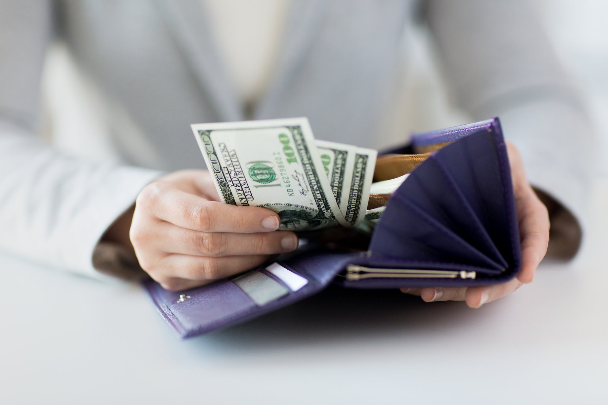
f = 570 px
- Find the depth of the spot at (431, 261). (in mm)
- around 316 millimetres
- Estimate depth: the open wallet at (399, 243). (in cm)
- around 31.1 centimetres
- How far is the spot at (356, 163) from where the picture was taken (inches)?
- around 14.1 inches
